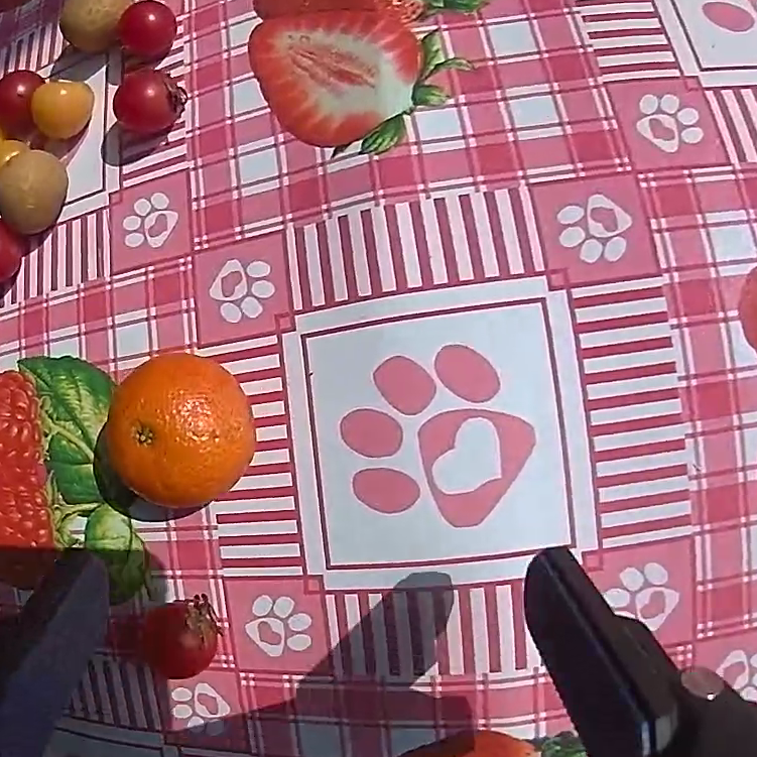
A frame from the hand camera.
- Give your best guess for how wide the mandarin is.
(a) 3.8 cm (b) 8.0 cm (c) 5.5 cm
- a
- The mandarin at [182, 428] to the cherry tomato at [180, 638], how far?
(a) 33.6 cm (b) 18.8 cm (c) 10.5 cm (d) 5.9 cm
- d
